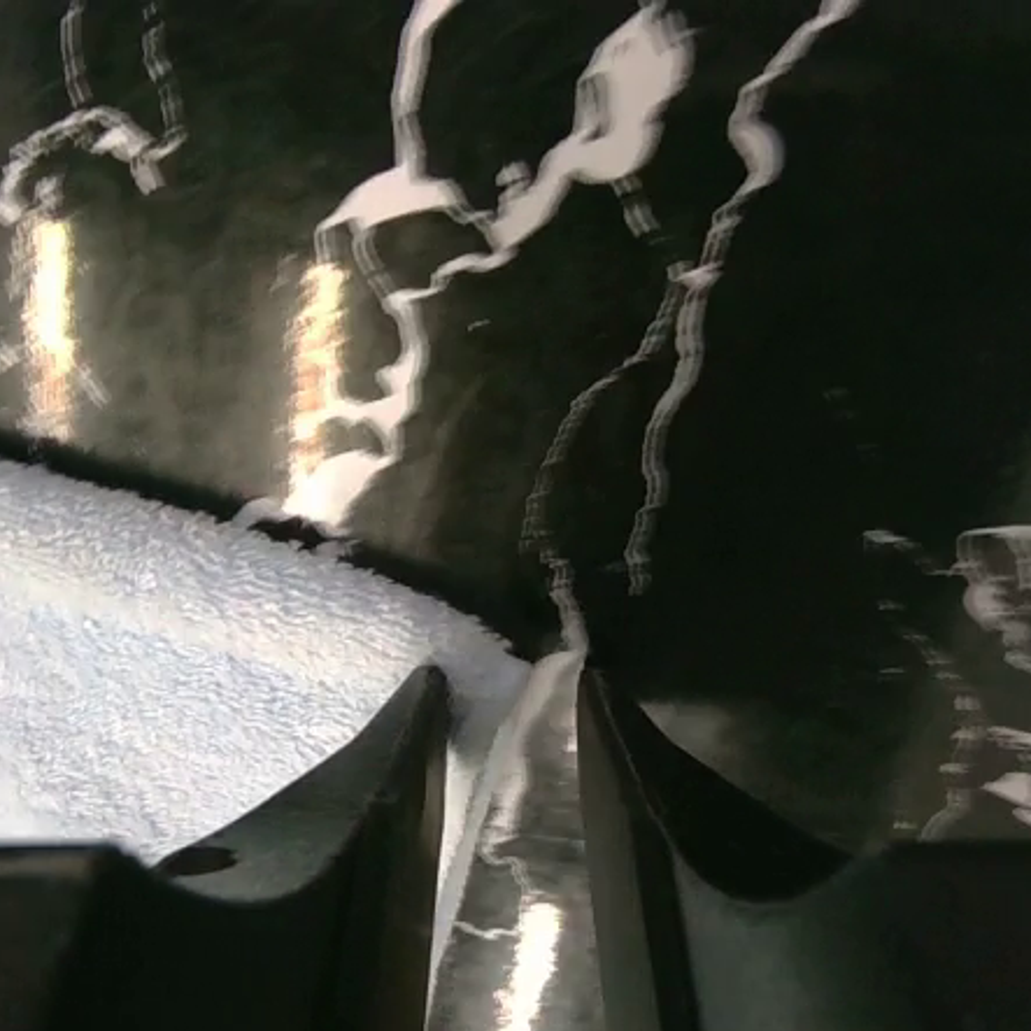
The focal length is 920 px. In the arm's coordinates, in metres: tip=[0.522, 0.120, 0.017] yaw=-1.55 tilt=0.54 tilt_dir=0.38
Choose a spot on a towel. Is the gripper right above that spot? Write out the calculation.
Towel: pixel (17, 652)
Spot straight below the gripper: (516, 673)
Error right in the picture ≈ -0.095 m
Error up in the picture ≈ -0.003 m
Picture right, in the arm's axes = (cos(yaw), sin(yaw)) = (cos(-1.55), sin(-1.55)) = (0.021, -1.000)
Picture up, in the arm's axes = (-sin(yaw), cos(yaw)) = (1.000, 0.021)
Move = error right · picture right + error up · picture up = -0.095 · (0.021, -1.000) + (-0.003) · (1.000, 0.021) = (-0.005, 0.095) m
Goal = tip + move = (0.522, 0.120) + (-0.005, 0.095) = (0.517, 0.215) m
Length of the move = √((-0.005)² + 0.095²) = 0.095 m
Lined up (within 0.02 m)? 0.095 ≥ 0.02, so no
